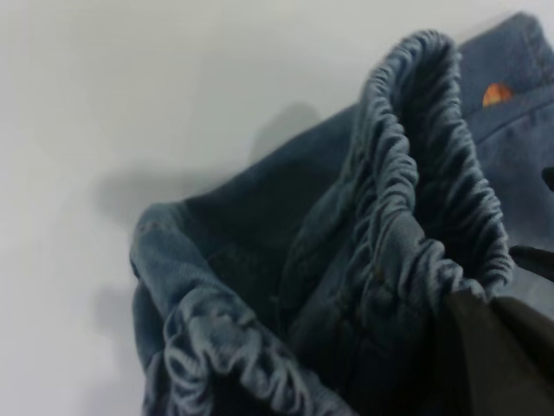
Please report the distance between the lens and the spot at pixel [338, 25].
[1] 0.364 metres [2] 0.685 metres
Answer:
[1] 0.364 metres
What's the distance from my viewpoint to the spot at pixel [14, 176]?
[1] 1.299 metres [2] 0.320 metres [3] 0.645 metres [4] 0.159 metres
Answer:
[2] 0.320 metres
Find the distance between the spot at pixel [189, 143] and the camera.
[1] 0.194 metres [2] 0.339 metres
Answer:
[2] 0.339 metres
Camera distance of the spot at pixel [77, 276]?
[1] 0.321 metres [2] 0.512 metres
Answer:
[1] 0.321 metres
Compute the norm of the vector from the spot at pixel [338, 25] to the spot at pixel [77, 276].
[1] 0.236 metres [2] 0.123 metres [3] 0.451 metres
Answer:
[1] 0.236 metres
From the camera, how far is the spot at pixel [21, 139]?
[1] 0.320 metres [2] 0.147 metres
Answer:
[1] 0.320 metres
